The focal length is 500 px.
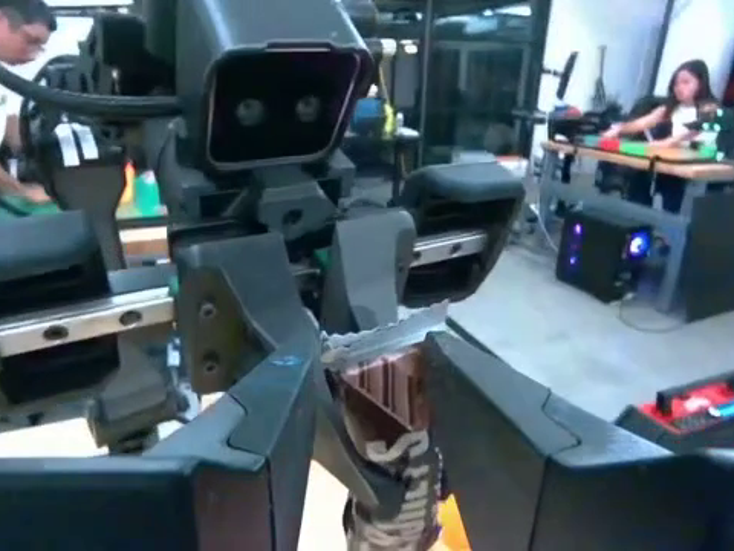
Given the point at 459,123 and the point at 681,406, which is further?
the point at 459,123

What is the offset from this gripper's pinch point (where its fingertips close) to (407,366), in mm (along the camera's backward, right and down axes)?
(-13, 6, 4)

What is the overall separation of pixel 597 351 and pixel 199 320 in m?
2.83

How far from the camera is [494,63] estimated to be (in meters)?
4.42

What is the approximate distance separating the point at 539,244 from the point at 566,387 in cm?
198.8

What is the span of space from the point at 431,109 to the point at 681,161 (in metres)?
2.43

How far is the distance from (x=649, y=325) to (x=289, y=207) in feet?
10.71

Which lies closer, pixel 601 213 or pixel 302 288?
pixel 302 288

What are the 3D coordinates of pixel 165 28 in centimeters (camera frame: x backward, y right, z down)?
(-17.6, -7.3, -9.0)

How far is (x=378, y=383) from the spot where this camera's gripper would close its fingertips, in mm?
14

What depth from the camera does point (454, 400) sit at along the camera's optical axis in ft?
0.29

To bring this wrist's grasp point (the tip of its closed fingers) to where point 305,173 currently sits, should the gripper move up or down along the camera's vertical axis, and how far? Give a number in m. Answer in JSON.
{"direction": "up", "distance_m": 0.052}

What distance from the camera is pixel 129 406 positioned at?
1.662ft

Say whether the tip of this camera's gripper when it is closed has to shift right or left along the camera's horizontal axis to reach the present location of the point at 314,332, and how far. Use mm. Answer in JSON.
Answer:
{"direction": "left", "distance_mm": 18}

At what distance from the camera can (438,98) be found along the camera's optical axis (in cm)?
467.8

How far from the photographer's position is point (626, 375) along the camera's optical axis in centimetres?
244.3

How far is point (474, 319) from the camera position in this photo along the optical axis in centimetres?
296.3

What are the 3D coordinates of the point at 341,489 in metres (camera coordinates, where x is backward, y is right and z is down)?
(-0.592, -0.031, 0.254)

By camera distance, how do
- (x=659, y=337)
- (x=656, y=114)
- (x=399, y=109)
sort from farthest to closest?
(x=399, y=109) → (x=656, y=114) → (x=659, y=337)

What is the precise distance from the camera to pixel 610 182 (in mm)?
3456

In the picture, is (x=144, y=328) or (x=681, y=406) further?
(x=681, y=406)

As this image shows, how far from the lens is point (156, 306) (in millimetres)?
146

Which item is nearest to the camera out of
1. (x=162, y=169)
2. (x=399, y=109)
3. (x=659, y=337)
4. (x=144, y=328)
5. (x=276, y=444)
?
(x=276, y=444)

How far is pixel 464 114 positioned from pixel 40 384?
4.84 meters

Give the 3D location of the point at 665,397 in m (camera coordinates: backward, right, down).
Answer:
(-1.582, 0.917, 0.374)

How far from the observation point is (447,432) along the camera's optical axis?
9.4 cm

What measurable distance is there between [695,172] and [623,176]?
0.67 metres
